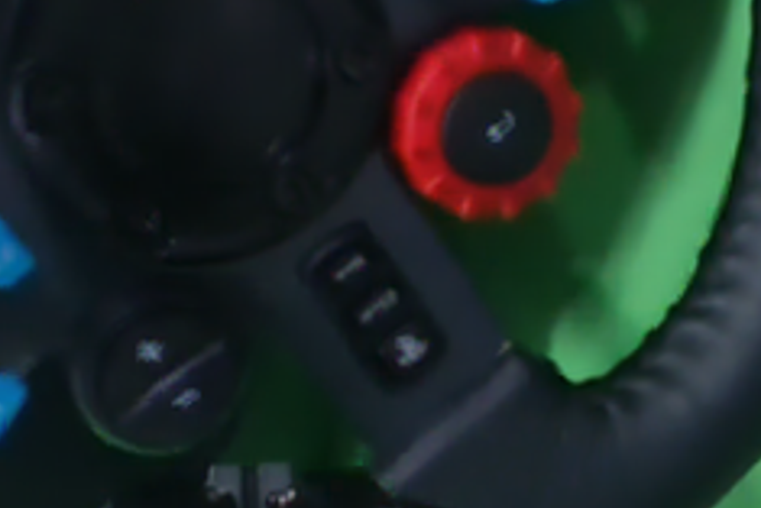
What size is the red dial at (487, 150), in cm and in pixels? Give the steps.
True size ≈ 3.6 cm
Edge pixels: (487, 30), (487, 218)
Apparent size = 218 - 30 = 188 px
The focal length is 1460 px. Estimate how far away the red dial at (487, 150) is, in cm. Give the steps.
Depth = focal length × true size / apparent size = 1460 × 3.6 / 188 = 28.0 cm
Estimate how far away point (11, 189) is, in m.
0.256
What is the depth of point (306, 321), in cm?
27.6
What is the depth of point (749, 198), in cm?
28.8
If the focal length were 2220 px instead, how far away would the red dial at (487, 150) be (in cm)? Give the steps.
Depth = focal length × true size / apparent size = 2220 × 3.6 / 188 = 42.5 cm
